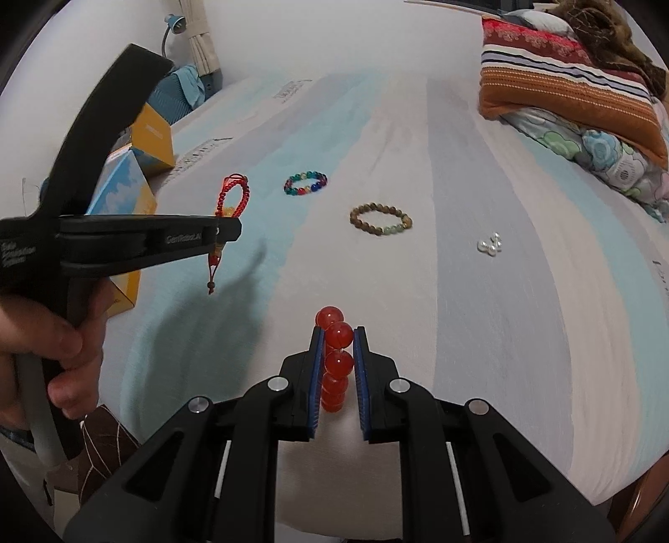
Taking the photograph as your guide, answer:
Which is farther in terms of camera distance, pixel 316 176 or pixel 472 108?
pixel 472 108

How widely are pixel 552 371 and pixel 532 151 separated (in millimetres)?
603

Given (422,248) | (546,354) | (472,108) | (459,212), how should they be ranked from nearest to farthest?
(546,354)
(422,248)
(459,212)
(472,108)

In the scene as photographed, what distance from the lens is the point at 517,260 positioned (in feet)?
0.795

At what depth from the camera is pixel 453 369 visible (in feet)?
0.589

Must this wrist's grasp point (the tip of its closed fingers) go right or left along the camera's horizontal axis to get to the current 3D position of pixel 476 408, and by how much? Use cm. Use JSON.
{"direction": "right", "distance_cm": 3.8}

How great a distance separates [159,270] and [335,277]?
223mm

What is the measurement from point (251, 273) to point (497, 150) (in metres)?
0.562

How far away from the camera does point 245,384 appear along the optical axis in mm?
181

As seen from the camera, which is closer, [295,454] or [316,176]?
[295,454]

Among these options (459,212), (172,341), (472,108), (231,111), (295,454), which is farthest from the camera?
(231,111)

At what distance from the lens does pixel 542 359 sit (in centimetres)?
17.0

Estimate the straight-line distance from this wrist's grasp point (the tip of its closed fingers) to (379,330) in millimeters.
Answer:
83

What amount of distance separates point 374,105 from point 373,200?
1.717ft

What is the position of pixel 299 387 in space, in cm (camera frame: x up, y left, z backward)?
(-3.6, 1.3, -7.5)

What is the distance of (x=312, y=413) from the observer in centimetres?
6.6

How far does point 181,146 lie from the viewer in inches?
22.71

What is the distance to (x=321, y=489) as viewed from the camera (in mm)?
129

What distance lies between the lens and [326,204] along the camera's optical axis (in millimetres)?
313

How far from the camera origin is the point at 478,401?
63 mm

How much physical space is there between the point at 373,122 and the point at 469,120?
0.308 meters

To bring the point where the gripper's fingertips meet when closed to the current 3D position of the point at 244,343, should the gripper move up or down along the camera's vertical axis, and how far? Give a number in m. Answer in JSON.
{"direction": "down", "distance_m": 0.024}

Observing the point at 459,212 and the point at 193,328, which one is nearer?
the point at 193,328

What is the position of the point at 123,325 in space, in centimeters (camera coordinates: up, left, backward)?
(-6.1, 25.6, -21.7)

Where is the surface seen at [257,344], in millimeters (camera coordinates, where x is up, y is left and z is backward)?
(-60, 70, -202)

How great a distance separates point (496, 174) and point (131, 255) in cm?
49.5

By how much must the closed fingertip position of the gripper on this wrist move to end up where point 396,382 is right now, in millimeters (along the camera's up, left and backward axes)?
(2, -16, 54)
